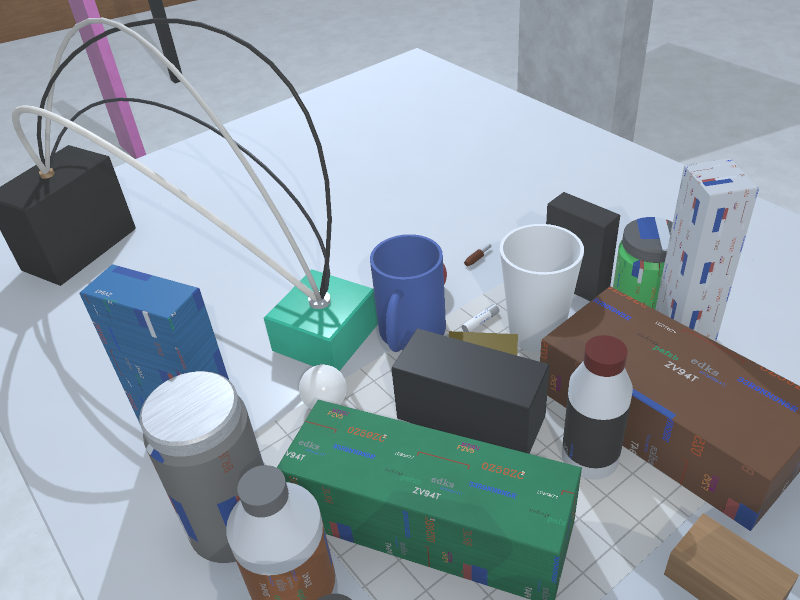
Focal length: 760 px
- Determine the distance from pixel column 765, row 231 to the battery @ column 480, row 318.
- 35.1 centimetres
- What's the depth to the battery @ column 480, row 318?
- 75.3 centimetres
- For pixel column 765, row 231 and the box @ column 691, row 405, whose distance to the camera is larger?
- Pixel column 765, row 231
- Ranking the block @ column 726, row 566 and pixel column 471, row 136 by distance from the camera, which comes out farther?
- Pixel column 471, row 136
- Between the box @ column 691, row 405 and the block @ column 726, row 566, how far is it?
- 11.9 centimetres
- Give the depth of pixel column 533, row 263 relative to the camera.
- 72.5 centimetres
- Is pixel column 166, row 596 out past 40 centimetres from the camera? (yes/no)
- Yes
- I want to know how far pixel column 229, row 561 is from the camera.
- 57.4 centimetres
